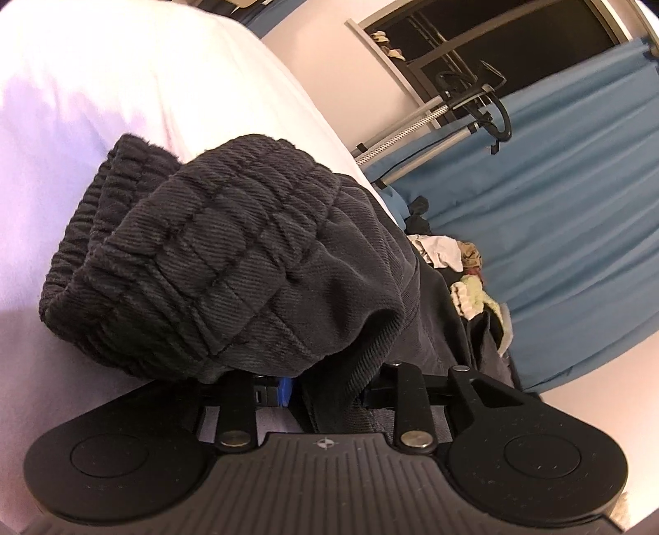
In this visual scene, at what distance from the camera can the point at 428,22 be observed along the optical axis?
1.110m

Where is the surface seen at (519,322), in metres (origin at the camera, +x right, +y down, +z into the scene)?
(1.071, 0.254, 1.458)

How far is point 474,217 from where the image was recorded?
1.328m

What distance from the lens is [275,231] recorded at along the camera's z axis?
0.082 meters

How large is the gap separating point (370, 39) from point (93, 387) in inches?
63.99

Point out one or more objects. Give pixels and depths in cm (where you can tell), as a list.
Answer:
- sheet (124, 82): 14.2 cm
- thick gathered elastic waistband (124, 231)

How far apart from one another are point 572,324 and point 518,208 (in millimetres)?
788

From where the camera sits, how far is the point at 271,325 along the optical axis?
0.261 ft

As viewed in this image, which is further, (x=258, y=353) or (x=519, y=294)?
(x=519, y=294)

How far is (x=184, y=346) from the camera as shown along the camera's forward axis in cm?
7.1

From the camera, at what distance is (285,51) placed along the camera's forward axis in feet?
4.176

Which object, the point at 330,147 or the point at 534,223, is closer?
the point at 330,147

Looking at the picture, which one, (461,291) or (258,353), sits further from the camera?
(461,291)

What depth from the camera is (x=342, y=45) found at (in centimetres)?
120.3

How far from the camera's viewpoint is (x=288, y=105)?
0.325m

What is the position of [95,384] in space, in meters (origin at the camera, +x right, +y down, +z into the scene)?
(-0.088, 0.041, 0.087)

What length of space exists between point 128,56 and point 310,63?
1.446 m

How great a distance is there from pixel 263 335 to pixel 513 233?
1.542 meters
